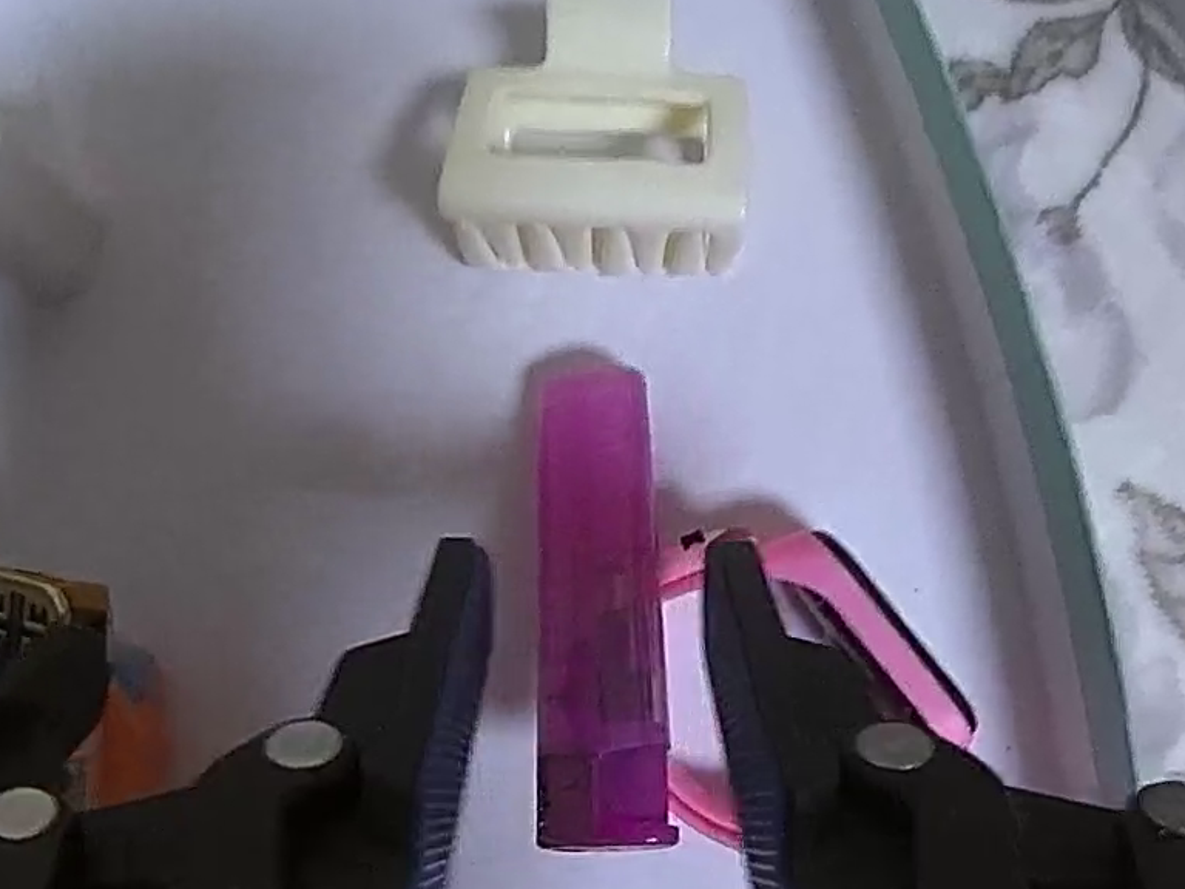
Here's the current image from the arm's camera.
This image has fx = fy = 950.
In terms of depth, which comes first from the camera: the purple lighter or the tray? -> purple lighter
What's the 3D distance the purple lighter located at (599, 710) to the tray located at (239, 13)? In millimetres, please. A rough figure will do. -> 175
Not the length, the width: how wide is the purple lighter? In millimetres, please. A rough figure will do. -> 18
